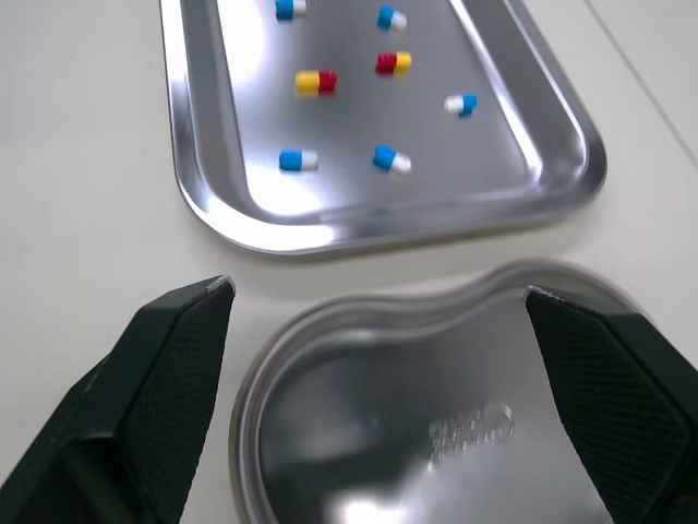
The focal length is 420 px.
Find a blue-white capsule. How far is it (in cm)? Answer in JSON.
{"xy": [390, 19], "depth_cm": 25.4}
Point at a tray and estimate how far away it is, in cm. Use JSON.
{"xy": [521, 163], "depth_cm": 23.6}
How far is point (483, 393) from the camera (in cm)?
17.1
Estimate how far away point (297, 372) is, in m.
0.154
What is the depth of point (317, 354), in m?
0.158
